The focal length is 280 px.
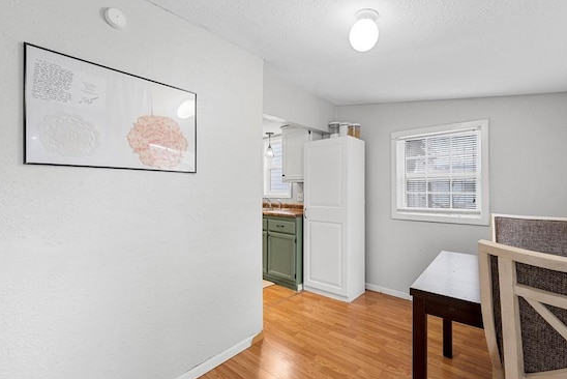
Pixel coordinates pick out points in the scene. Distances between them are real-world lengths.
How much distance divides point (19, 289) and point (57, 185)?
1.51 feet

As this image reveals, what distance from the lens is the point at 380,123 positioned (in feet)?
10.8

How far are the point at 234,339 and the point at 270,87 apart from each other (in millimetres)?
2156

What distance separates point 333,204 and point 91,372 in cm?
237

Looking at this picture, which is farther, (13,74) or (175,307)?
(175,307)

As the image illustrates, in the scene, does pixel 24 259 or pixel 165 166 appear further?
pixel 165 166

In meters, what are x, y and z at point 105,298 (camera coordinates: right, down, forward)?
(-0.92, 0.56, 1.49)

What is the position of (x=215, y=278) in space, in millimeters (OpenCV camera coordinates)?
(-473, 627, 2006)

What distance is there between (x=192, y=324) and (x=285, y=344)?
0.79 m

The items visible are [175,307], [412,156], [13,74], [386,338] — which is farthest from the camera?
[412,156]

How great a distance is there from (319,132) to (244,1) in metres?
2.02

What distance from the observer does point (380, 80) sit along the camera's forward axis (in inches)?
99.6

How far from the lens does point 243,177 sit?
222 centimetres

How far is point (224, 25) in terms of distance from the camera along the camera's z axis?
1853 millimetres

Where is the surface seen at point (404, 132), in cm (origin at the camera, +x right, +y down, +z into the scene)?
(136, -64, 312)

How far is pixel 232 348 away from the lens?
210 cm

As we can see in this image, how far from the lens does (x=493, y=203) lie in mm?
2640

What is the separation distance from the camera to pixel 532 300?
2.72ft

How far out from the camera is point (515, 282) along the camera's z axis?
2.80ft

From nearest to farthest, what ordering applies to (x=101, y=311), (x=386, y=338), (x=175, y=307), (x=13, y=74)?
(x=13, y=74)
(x=101, y=311)
(x=175, y=307)
(x=386, y=338)

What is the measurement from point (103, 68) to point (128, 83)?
122 mm

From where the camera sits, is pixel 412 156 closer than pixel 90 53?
No

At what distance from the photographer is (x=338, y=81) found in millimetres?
2668
